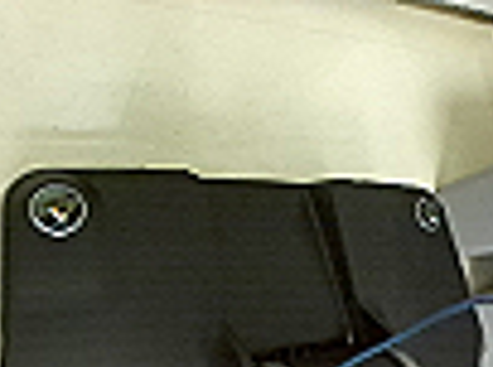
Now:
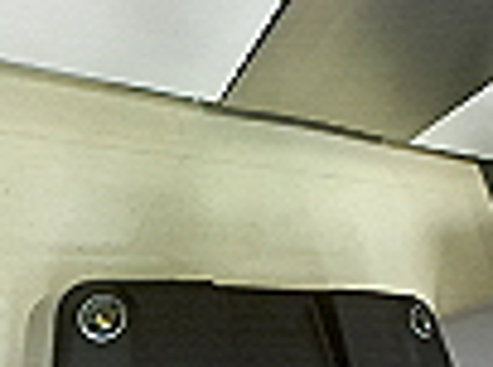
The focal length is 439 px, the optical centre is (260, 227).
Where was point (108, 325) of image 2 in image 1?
[65, 218]
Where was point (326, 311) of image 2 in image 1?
[322, 203]
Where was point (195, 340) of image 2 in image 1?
[171, 235]
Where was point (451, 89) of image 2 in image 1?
out of view
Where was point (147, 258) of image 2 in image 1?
[126, 153]
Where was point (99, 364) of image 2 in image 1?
[57, 260]
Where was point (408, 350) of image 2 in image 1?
[412, 244]
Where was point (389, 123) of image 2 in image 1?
out of view
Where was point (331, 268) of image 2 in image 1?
[332, 163]
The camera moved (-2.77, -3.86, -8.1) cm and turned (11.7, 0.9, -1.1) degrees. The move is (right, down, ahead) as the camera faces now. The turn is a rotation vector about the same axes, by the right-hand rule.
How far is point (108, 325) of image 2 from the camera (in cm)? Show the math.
Same point in image 1: (65, 218)
Lens distortion: small
Corrected for the turn = (65, 218) rotated by (-11.7, -0.9, 1.1) degrees = (53, 305)
Parallax in x = 53 - 108 = -55 px
Pixels from centre = 53 - 260 = -207 px
Depth = (focal length * move right - pixels from centre * move ahead) / parallax = (439 * (-2.77) - (-207) * (-8.1)) / (-55) = (-1216.03 - 1676.7) / (-55) = -2892.73 / (-55) = 52.6 cm
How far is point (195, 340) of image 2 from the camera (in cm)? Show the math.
Same point in image 1: (171, 235)
Lens distortion: small
Corrected for the turn = (171, 235) rotated by (-11.7, -0.9, 1.1) degrees = (160, 325)
Parallax in x = 160 - 195 = -35 px
Pixels from centre = 160 - 260 = -100 px
Depth = (focal length * move right - pixels from centre * move ahead) / parallax = (439 * (-2.77) - (-100) * (-8.1)) / (-35) = (-1216.03 - 810) / (-35) = -2026.03 / (-35) = 57.9 cm
